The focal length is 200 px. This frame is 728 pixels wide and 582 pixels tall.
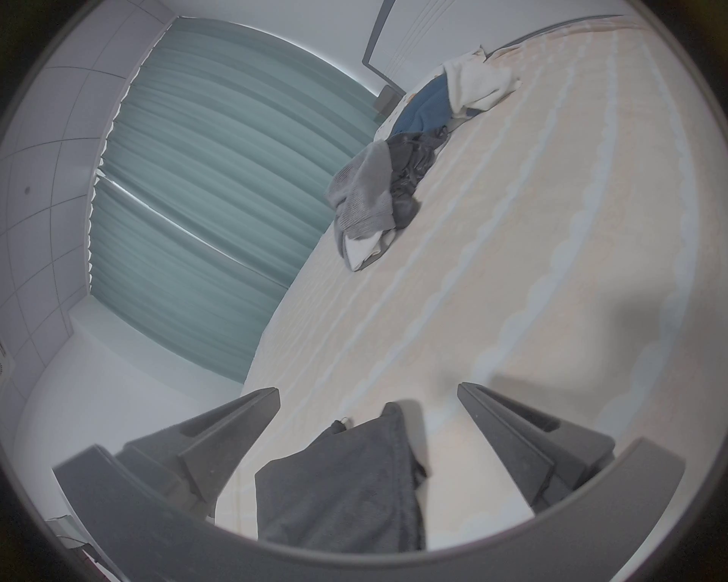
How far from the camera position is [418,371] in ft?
0.494

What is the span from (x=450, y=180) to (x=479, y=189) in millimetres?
78

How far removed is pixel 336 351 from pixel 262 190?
152.1 cm

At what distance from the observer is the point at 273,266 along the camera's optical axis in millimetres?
1611

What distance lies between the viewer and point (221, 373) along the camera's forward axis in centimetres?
205.3

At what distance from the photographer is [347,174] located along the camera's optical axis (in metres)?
0.329

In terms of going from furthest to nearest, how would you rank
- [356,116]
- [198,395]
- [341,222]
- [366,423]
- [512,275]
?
[198,395], [356,116], [341,222], [366,423], [512,275]

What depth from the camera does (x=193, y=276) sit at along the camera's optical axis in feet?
4.833

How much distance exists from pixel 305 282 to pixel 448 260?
794 millimetres

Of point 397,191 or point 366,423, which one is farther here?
point 397,191

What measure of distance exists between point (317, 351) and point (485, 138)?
448 mm

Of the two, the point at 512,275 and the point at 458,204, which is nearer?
the point at 512,275

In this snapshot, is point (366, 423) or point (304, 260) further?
point (304, 260)

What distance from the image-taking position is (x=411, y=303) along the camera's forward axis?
201 millimetres

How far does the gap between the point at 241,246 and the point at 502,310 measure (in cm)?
179.7

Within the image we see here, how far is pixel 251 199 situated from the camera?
131.5 centimetres

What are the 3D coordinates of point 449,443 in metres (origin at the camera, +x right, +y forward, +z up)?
(0.054, 0.098, -0.095)

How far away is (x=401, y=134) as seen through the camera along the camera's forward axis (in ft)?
1.083

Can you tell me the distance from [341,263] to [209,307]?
188.0 cm

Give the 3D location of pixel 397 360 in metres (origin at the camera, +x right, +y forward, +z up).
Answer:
(0.032, 0.176, -0.065)

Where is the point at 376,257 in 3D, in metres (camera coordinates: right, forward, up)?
(0.022, 0.326, 0.057)

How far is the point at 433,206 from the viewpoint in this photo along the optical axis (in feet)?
0.832

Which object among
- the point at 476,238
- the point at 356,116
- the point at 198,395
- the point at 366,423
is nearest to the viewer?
the point at 366,423
